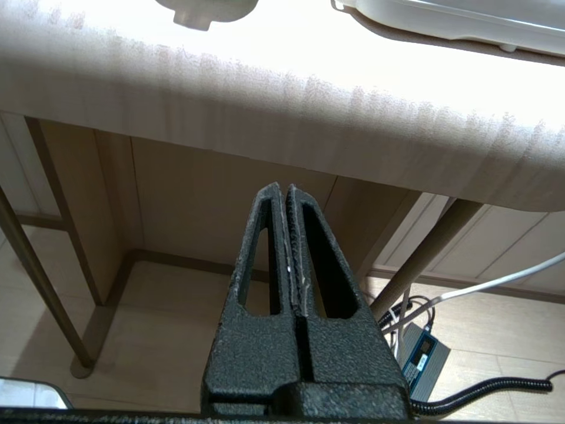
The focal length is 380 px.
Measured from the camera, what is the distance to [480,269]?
1053mm

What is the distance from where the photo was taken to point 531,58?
198 millimetres

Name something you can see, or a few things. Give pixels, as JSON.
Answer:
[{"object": "black coiled cable", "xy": [485, 391]}]

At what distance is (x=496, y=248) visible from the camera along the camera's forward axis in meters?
0.983

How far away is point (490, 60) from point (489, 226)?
825 mm

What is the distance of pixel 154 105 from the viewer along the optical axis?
0.615ft

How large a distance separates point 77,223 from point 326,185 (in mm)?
436

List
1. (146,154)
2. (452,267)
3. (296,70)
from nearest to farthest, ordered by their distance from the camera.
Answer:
(296,70) → (146,154) → (452,267)

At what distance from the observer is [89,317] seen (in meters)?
0.765

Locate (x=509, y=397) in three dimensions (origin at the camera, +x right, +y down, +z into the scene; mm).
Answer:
(512, 419, 891)

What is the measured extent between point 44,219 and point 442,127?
3.055 feet

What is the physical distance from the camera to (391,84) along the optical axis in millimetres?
185

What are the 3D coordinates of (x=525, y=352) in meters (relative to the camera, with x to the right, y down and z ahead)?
(0.592, 0.344, 0.969)

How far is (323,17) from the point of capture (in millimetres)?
190

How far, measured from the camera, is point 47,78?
17.9 cm

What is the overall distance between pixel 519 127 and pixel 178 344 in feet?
2.404

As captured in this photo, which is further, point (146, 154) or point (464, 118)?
point (146, 154)
